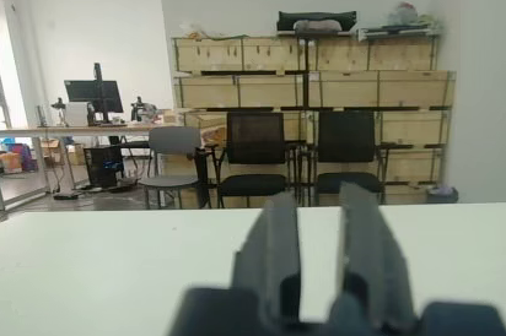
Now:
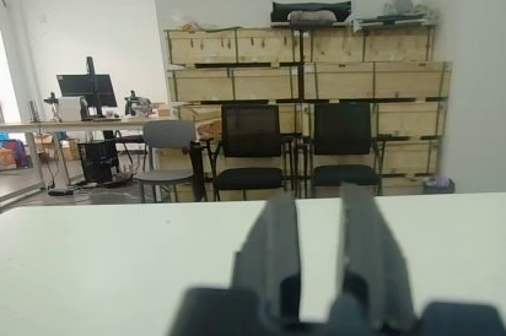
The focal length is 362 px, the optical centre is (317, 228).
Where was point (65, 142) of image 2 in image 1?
[71, 147]
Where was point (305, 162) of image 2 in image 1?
[308, 169]
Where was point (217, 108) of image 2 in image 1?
[223, 115]
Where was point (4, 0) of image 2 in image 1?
[13, 6]
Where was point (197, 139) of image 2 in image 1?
[202, 145]
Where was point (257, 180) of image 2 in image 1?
[261, 187]
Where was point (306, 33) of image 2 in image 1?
[311, 42]
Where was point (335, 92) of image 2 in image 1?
[340, 100]
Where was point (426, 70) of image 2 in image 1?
[430, 79]
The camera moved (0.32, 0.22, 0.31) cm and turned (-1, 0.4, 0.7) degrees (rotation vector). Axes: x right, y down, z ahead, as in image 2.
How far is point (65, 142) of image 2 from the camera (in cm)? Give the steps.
Match in image 1: (71, 147)
Lens distortion: small
Corrected for the turn = (71, 147) rotated by (1, -0.4, -0.7) degrees = (65, 143)
Disparity in y = 143 − 142 = 1 px, too small to triangulate
Estimated depth ≈ 317.5 cm
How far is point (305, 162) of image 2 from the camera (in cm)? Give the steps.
Match in image 1: (308, 169)
Lens distortion: small
Corrected for the turn = (308, 169) rotated by (1, -0.4, -0.7) degrees = (305, 163)
Disparity in y = 163 − 162 = 1 px, too small to triangulate
Estimated depth ≈ 256.8 cm
